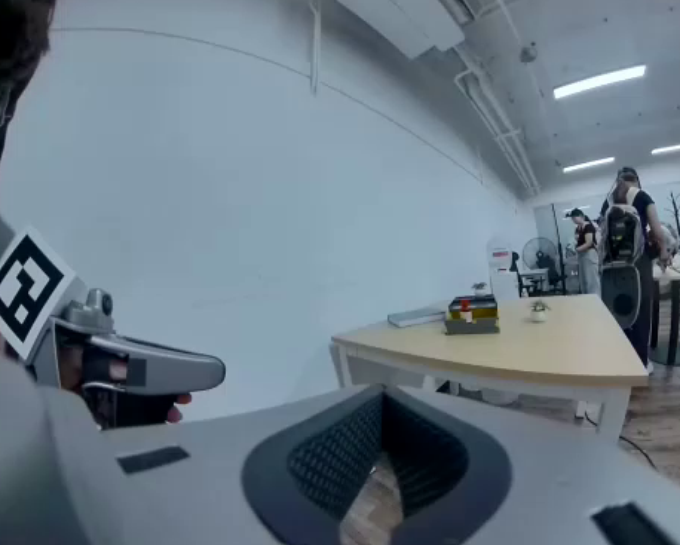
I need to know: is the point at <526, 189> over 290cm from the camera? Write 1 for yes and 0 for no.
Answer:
1
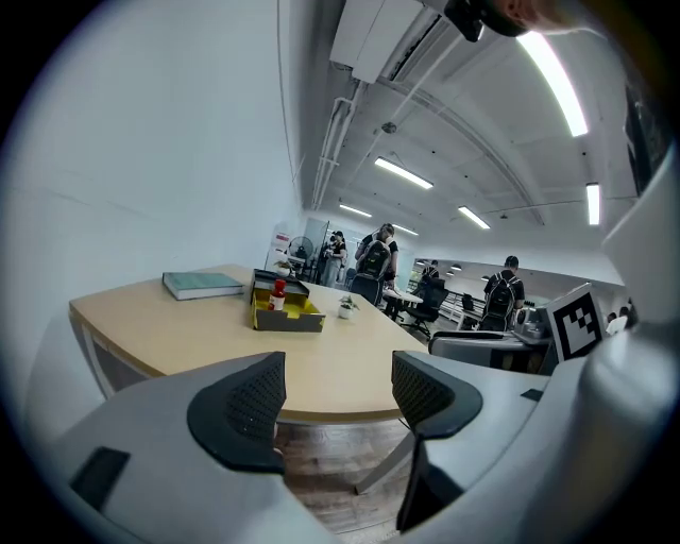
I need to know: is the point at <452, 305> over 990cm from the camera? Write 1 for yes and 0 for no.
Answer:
0
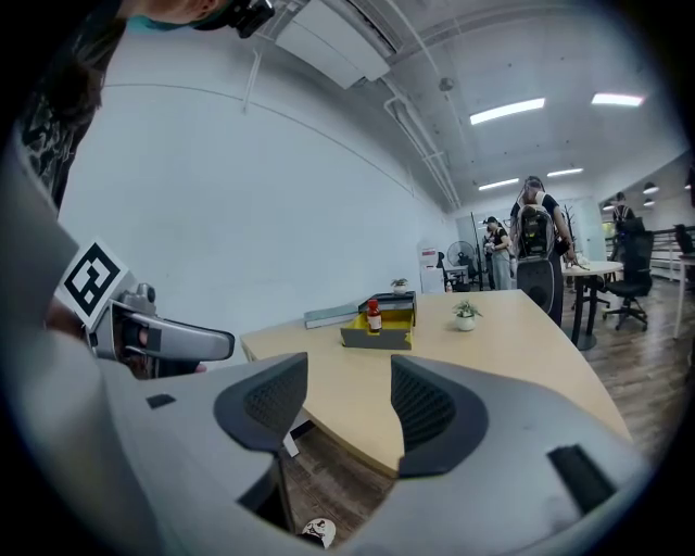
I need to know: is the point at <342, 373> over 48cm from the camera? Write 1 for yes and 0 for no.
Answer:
0
